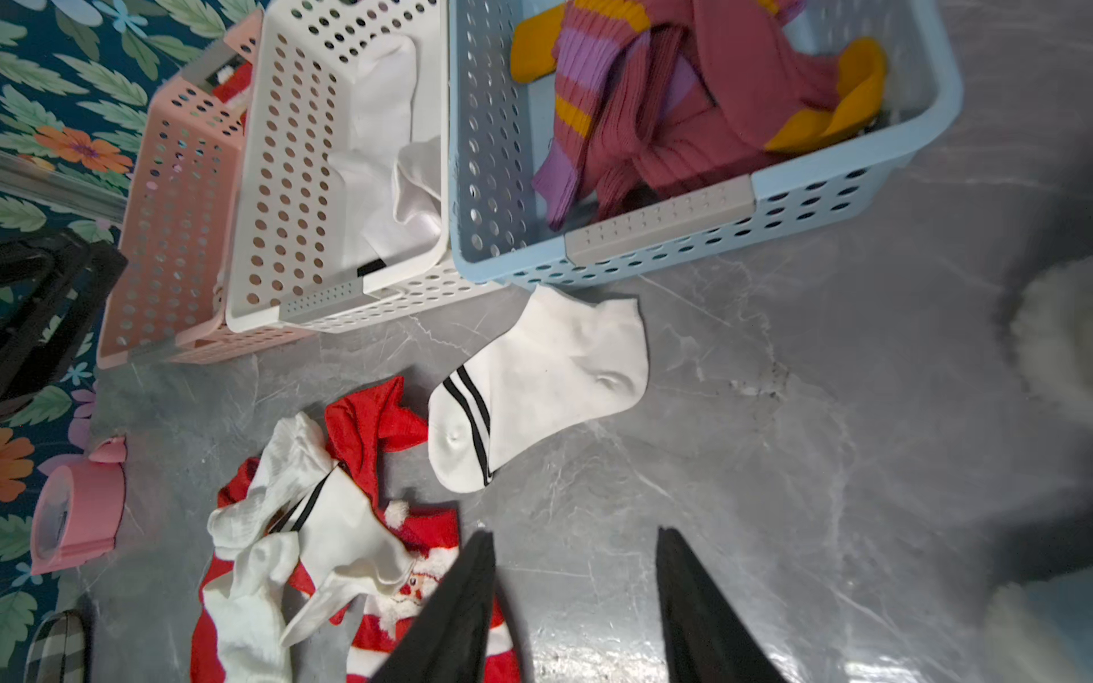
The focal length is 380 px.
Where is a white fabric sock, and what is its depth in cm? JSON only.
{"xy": [245, 593], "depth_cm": 28.8}
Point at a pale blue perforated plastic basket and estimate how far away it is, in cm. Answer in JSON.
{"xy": [498, 122], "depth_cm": 26.2}
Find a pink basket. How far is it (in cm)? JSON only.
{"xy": [165, 304], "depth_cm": 40.3}
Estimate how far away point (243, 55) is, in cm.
39.1
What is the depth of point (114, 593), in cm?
44.0
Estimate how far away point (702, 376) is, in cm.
22.2
